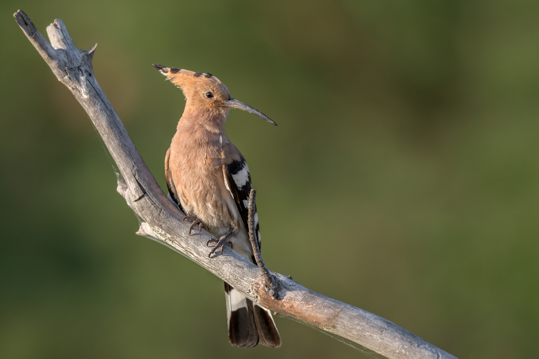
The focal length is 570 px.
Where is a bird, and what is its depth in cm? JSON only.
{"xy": [215, 191], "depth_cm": 48.5}
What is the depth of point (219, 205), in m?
0.491
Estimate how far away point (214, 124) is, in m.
0.495
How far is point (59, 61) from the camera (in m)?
0.464
